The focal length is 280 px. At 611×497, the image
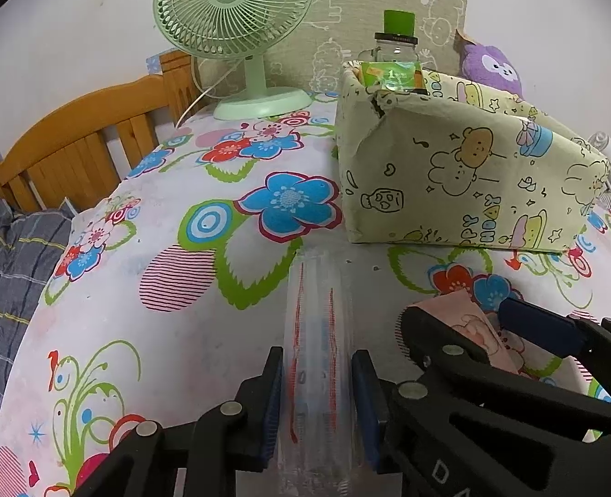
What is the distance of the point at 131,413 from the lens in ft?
0.336

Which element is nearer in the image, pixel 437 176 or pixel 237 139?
pixel 437 176

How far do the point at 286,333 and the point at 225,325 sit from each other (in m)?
0.047

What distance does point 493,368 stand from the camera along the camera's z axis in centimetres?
6.1

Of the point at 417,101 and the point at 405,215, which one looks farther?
the point at 405,215

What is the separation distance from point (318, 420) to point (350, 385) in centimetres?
1.8

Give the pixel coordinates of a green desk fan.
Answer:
[232,23]

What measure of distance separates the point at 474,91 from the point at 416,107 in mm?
186

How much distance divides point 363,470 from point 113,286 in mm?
190

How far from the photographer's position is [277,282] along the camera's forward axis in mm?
159

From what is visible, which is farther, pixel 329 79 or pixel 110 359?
pixel 329 79

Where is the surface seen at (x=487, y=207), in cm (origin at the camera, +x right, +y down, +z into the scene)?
(10.8, -2.8, 14.3)

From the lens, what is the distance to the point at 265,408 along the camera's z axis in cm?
7.2

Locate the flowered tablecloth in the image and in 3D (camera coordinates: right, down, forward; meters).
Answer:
[168,257], at (-0.097, 0.004, 0.182)

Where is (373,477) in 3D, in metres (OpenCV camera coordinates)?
(0.026, 0.090, 0.082)

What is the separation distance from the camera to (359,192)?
0.148m

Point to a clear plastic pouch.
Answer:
(317, 376)

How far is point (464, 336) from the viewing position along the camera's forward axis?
0.273ft

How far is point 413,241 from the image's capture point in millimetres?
170

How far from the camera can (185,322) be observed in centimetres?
14.3
